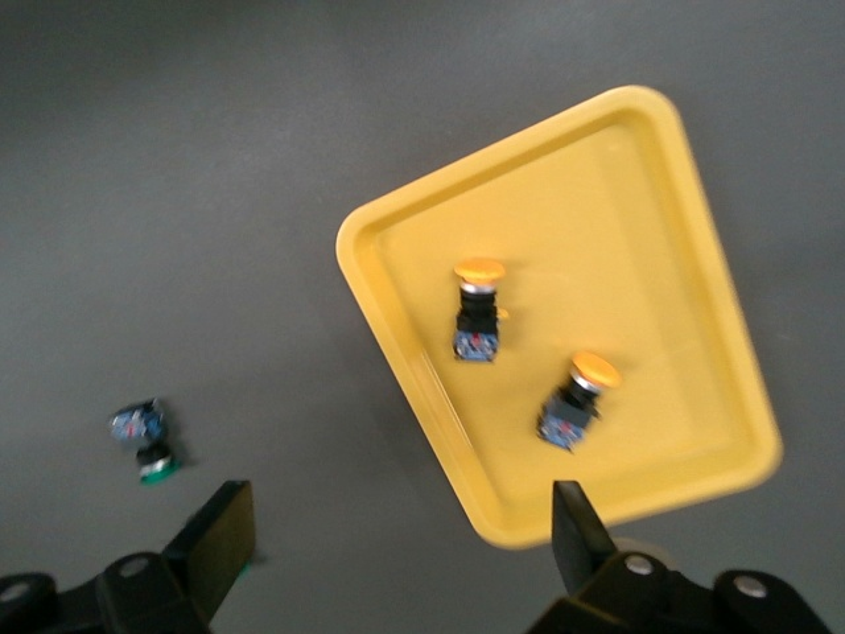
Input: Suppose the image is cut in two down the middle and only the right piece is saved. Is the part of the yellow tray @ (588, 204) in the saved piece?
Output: yes
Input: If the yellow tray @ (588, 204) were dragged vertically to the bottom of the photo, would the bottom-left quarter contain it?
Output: no
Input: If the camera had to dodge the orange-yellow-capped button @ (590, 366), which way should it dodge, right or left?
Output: left
